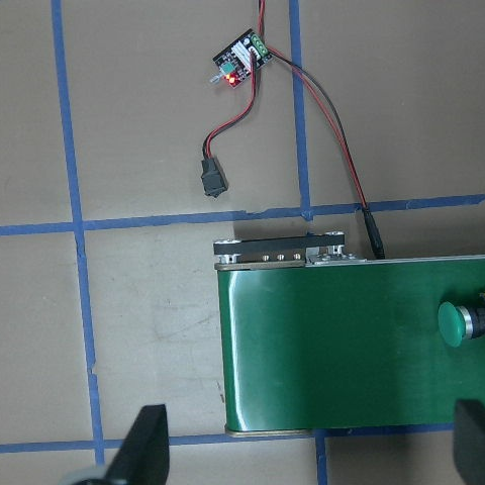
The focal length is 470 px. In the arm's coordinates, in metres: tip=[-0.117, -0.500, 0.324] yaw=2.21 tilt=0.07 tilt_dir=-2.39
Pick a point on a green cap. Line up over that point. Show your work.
Green cap: at (451, 318)
Spot straight below the gripper: (289, 297)
Error right in the image ≈ 0.139 m
Error up in the image ≈ -0.021 m
Image right, in the arm's axes = (cos(yaw), sin(yaw)) = (cos(2.21), sin(2.21)) = (-0.597, 0.803)
Image up, in the arm's axes = (-sin(yaw), cos(yaw)) = (-0.803, -0.597)
Move = error right × image right + error up × image up = 0.139 × (-0.597, 0.803) + (-0.021) × (-0.803, -0.597) = (-0.066, 0.124) m
Target = tip + move = (-0.117, -0.500) + (-0.066, 0.124) = (-0.183, -0.376) m
Distance to move = √((-0.066)² + 0.124²) = 0.140 m
Lined up to begin with (within 0.02 m)? 0.140 ≥ 0.02, so no
